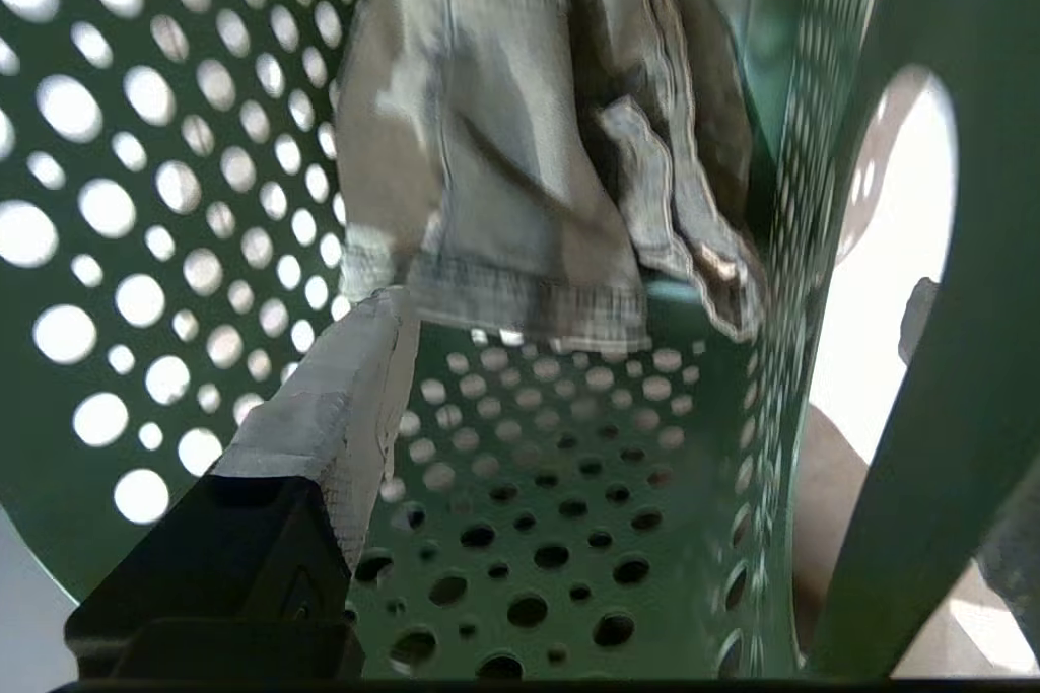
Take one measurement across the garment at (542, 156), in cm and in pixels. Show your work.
Physical size ~ 18.6 cm
Endpoints: (340, 156), (698, 156)
Size in the image = 698 - 340 = 358 px
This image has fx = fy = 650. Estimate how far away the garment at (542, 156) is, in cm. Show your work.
Distance = focal length * physical size / size in the image = 650 * 18.6 / 358 = 33.8 cm
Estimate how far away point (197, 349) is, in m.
0.300
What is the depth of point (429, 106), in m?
0.311
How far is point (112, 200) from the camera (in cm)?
25.3
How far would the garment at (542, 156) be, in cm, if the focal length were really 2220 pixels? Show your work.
Distance = focal length * physical size / size in the image = 2220 * 18.6 / 358 = 115.3 cm
